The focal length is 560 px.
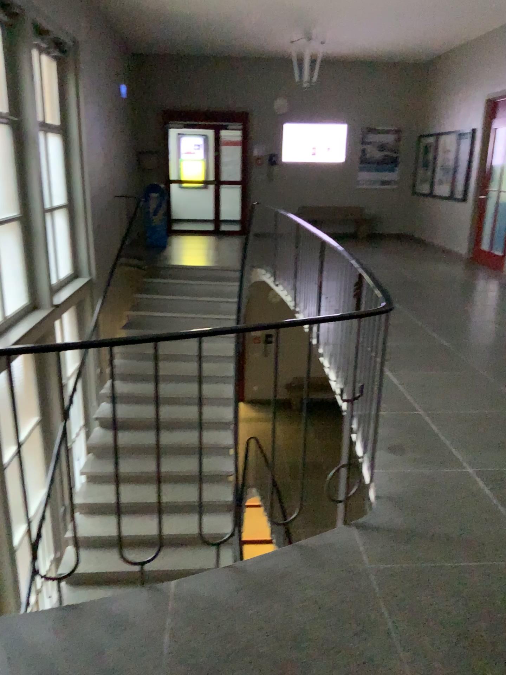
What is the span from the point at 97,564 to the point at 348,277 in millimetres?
2754

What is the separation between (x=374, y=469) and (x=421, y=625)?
3.17 ft

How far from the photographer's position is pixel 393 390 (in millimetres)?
3742

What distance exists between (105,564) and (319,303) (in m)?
2.78

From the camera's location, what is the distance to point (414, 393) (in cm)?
371

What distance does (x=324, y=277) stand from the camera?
4254 millimetres

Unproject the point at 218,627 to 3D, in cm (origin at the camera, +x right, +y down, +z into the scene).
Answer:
(-11, 95, 179)

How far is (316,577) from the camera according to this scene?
2.02m

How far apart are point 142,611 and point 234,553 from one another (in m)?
0.42

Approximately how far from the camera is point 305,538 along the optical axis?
225 cm

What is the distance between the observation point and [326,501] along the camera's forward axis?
241cm

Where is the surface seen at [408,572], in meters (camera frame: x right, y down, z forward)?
(0.57, 0.89, 2.06)

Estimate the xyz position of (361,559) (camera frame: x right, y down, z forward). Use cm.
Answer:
(41, 86, 212)

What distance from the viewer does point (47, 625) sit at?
69.9 inches

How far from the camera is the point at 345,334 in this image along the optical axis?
4191 millimetres

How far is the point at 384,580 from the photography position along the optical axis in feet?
6.61
